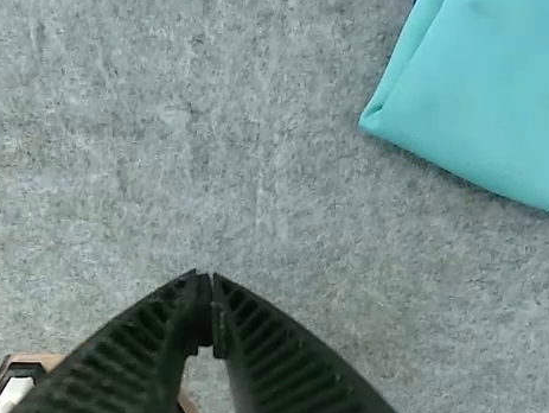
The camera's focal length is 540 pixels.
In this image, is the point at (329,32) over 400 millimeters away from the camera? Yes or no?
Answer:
No.
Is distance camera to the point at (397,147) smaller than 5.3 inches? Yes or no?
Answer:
No.
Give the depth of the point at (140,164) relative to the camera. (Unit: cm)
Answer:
Close to 23.4 centimeters.
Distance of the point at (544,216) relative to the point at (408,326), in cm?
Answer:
I get 8.4 centimeters.
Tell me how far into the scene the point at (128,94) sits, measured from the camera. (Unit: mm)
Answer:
Looks like 227 millimeters.
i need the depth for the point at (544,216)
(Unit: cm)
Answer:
I'd estimate 26.9 centimeters.
